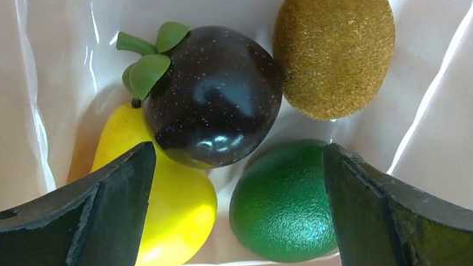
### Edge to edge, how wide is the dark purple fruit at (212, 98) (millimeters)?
52

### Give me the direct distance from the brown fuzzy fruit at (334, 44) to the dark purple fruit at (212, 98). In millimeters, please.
58

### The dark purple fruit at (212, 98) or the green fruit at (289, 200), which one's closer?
dark purple fruit

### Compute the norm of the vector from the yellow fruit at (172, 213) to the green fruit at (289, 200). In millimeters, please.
61

